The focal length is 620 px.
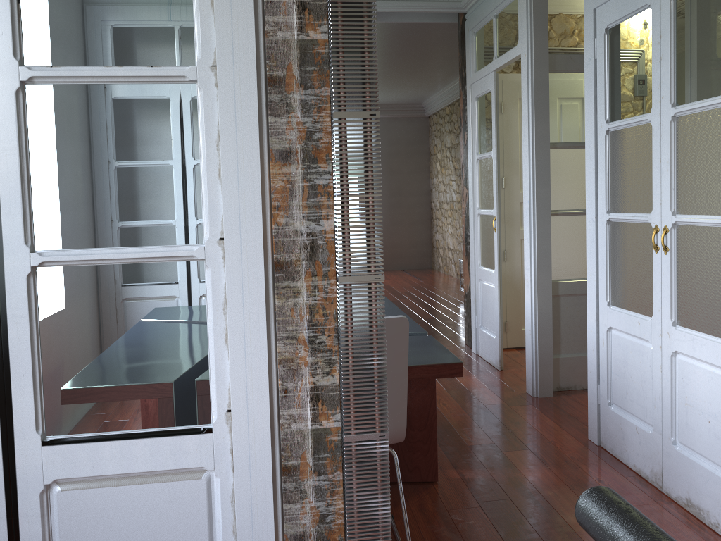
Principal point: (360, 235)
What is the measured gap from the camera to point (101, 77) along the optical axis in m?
1.47

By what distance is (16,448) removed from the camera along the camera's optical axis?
1.48 m

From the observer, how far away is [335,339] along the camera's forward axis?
1.55m

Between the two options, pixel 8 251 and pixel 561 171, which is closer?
pixel 8 251

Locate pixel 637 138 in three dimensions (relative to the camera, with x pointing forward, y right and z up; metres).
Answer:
(2.77, 1.23, 0.43)

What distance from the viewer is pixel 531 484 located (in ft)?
9.07

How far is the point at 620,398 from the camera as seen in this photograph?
2977 mm

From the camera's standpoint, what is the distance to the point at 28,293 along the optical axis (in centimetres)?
147

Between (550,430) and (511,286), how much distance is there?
1.92 meters

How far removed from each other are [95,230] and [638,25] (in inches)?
94.6

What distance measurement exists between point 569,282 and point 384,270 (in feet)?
24.5

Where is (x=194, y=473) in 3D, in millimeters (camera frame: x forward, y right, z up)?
(1559, -415, -595)

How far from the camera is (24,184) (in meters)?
1.46

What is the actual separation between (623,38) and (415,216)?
8.63 metres

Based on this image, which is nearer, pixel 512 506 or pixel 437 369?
pixel 437 369

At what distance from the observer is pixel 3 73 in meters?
1.44

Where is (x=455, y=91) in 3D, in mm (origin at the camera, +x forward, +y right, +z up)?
(9375, 1435, 2160)

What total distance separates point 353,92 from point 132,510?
1161 millimetres

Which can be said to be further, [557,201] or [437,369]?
[557,201]

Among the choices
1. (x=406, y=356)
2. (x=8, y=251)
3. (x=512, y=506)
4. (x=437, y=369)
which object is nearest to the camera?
(x=8, y=251)

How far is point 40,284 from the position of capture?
1486mm

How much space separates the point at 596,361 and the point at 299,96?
7.65 feet

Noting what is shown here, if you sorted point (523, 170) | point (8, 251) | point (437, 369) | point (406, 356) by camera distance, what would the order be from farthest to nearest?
point (523, 170), point (437, 369), point (406, 356), point (8, 251)
